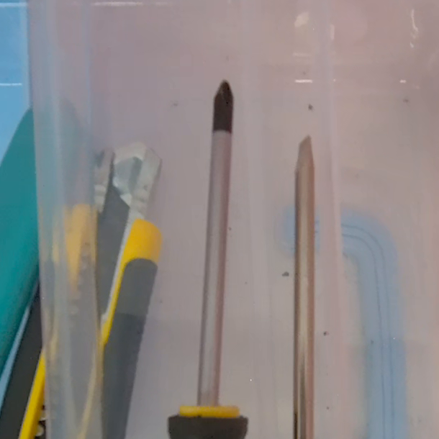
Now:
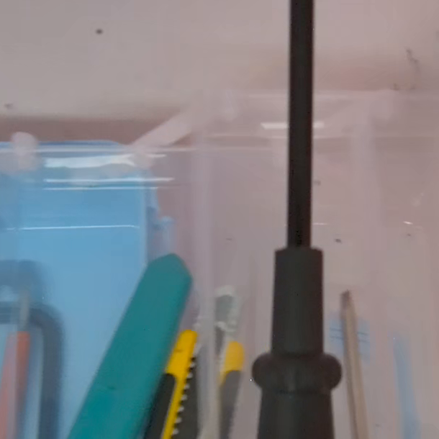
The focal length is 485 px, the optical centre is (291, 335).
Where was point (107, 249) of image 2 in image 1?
[19, 114]
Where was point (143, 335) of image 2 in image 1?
[12, 208]
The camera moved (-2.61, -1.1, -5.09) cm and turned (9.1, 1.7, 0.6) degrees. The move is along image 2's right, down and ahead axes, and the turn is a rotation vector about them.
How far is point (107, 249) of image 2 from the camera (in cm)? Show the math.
Same point in image 1: (19, 114)
Lens distortion: small, but non-square pixels can throw off triangulation
Depth ≈ 28.4 cm
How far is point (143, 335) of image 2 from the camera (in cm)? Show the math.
Same point in image 1: (12, 208)
Lens distortion: small, but non-square pixels can throw off triangulation
Depth ≈ 19.1 cm
